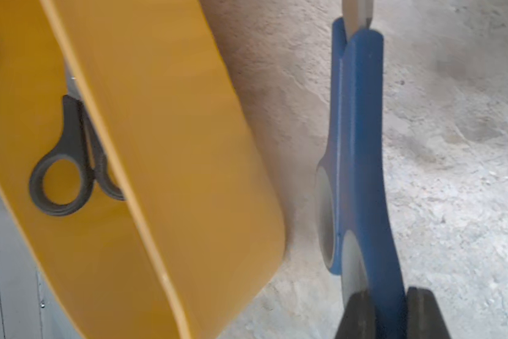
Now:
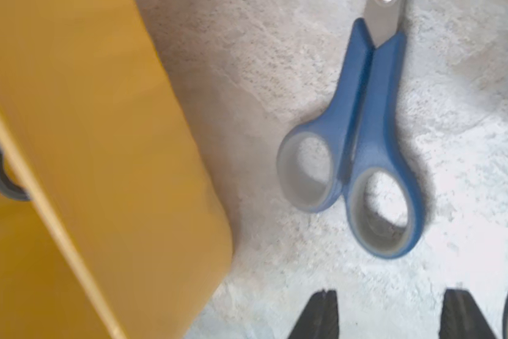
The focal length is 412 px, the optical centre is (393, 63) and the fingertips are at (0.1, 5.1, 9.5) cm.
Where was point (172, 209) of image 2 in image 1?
[239, 209]
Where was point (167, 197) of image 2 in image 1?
[234, 196]
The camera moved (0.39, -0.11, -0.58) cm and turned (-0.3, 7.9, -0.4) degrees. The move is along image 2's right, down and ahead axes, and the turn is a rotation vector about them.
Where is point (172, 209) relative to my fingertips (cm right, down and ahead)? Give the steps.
In image 1: (239, 209)
Lens distortion: small
Corrected for the turn = (239, 209) rotated by (0.3, -7.9, 0.4) degrees = (170, 215)
Parallax in y = 215 − 209 = 6 px, too small to triangulate
Depth ≈ 16.7 cm
Right of the camera ≈ -8.9 cm
Down from the camera ≈ 5.5 cm
From the fingertips = (right, down, depth) − fingertips = (-8.9, 5.5, 16.7) − (0.1, 5.1, 9.5) = (-9.0, 0.4, 7.2) cm
Would the fingertips close on that exact spot? no
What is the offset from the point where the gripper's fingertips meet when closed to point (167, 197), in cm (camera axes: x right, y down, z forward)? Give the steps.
In image 1: (234, 196)
Lens distortion: small
Corrected for the turn = (234, 196) rotated by (0.3, -7.9, 0.4) degrees = (164, 201)
Parallax in y = 201 − 197 = 4 px, too small to triangulate
Depth ≈ 16.5 cm
Right of the camera ≈ -9.1 cm
Down from the camera ≈ 5.0 cm
From the fingertips = (right, down, depth) − fingertips = (-9.1, 5.0, 16.5) − (0.1, 5.1, 9.5) = (-9.2, -0.1, 7.0) cm
Would the fingertips close on that exact spot? no
